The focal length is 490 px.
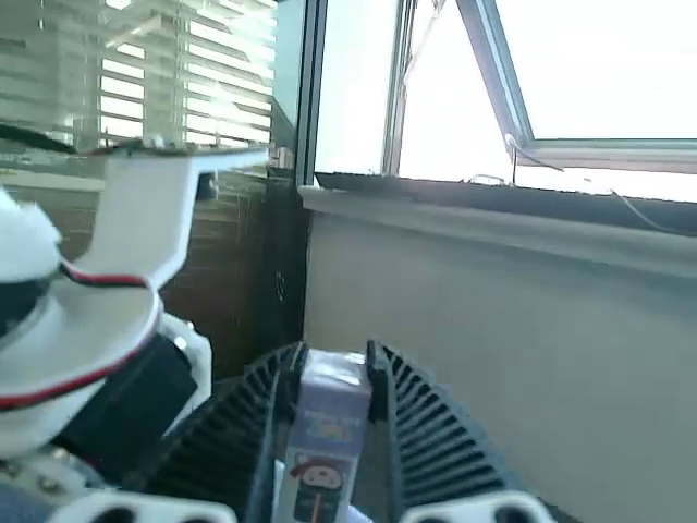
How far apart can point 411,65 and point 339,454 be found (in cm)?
73.8

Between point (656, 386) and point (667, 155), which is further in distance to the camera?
point (667, 155)

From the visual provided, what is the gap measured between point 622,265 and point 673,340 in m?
0.071

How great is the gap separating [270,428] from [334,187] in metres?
0.638

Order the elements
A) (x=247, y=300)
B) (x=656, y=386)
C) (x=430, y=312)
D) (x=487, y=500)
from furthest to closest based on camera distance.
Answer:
(x=247, y=300)
(x=430, y=312)
(x=656, y=386)
(x=487, y=500)

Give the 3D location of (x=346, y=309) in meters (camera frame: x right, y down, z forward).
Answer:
(-0.023, 0.069, 0.707)

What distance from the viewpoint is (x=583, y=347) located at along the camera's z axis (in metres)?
0.453

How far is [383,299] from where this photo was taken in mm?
649

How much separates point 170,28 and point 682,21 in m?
0.615

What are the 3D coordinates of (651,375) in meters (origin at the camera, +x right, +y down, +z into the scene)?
(0.240, 0.094, 0.410)

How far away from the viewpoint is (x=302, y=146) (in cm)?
72.8

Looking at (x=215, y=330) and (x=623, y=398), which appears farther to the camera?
(x=215, y=330)

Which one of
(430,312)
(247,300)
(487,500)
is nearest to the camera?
(487,500)

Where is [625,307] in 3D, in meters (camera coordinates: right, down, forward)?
(0.227, 0.040, 0.426)

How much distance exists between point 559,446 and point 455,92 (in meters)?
0.548

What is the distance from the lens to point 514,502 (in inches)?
2.97

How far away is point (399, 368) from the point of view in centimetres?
11.7

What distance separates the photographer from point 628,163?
67.3 cm

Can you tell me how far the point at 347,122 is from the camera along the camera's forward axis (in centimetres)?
74.0

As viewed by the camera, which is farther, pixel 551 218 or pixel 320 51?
pixel 320 51

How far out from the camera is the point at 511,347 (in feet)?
1.663

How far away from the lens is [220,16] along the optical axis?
25.39 inches

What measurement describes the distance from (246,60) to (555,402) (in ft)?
1.887
